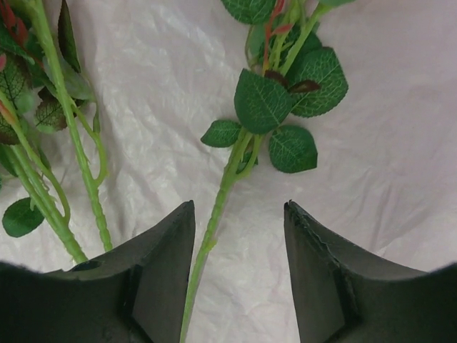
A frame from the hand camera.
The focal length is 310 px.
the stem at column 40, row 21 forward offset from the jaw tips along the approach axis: 7 cm
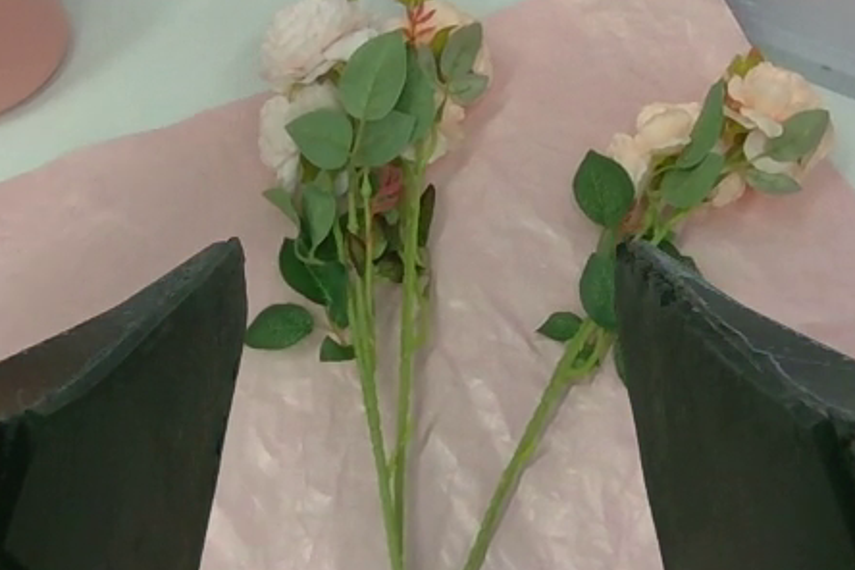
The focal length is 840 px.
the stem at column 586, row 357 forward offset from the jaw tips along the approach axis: 12 cm
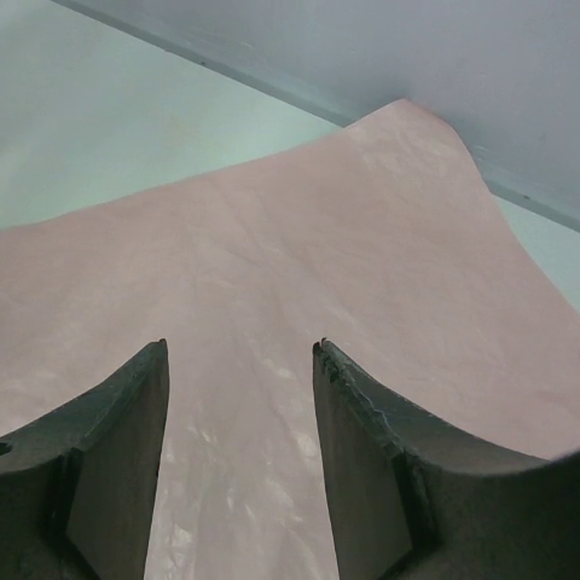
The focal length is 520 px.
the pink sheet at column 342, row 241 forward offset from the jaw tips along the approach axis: 23 cm
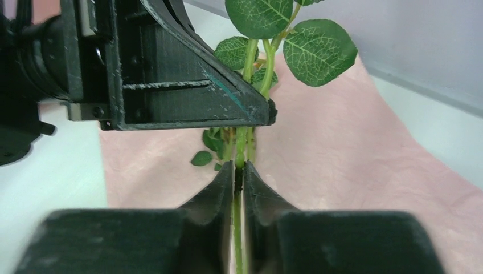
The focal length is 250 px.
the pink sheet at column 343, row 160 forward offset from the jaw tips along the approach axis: 15 cm
